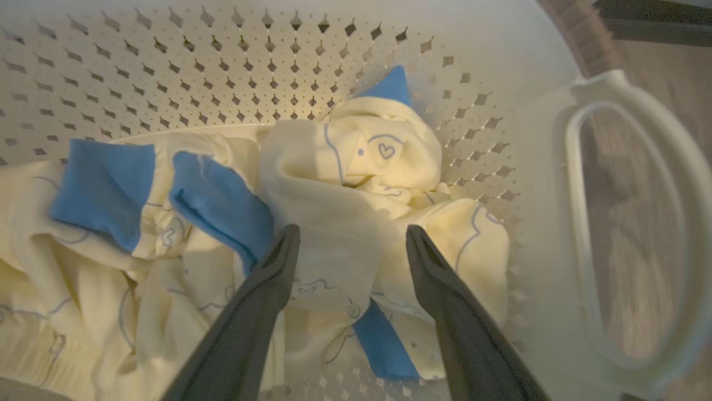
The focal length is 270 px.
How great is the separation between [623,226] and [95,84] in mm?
535

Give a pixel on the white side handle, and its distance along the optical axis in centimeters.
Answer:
(623,222), 34.3 centimeters

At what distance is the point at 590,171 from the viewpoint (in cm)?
33.7

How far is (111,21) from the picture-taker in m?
0.108

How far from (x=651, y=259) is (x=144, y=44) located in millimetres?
574

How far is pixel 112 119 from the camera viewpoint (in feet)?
0.508

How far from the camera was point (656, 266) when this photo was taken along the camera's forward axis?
1.159 ft

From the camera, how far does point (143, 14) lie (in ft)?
0.355

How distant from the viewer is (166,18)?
111 mm

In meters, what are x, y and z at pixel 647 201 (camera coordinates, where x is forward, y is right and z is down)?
(0.360, 0.405, 0.009)

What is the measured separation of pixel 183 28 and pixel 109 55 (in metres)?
0.040

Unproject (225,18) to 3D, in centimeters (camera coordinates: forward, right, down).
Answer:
(11.6, -5.7, -7.7)

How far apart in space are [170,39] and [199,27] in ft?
0.054

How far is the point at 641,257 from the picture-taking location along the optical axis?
347 mm

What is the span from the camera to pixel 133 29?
0.113 metres
